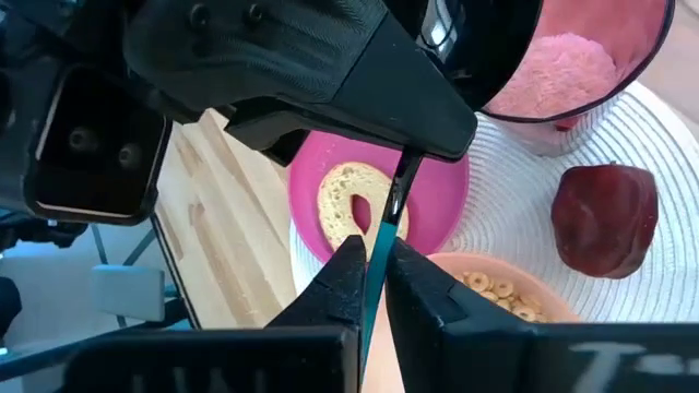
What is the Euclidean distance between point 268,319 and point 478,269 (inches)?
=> 12
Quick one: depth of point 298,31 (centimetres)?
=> 8
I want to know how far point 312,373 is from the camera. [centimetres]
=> 3
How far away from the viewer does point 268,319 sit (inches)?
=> 18
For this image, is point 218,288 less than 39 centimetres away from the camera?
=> no
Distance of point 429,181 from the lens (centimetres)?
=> 34
